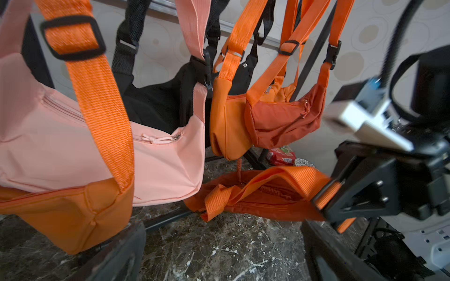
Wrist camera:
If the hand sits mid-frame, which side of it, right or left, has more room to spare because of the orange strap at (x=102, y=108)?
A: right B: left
A
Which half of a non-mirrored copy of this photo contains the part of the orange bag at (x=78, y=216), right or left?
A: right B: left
B
